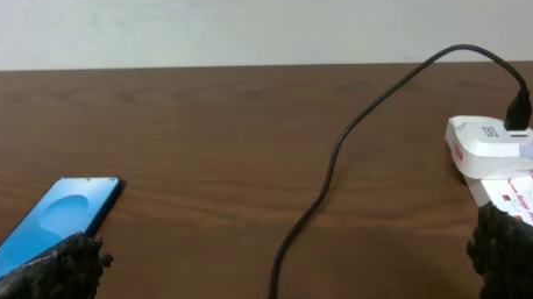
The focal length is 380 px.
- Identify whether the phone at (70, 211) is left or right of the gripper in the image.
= left
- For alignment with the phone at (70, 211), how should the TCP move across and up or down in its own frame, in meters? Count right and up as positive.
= (-0.185, -0.150)
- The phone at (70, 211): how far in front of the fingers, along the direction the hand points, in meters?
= 0.205
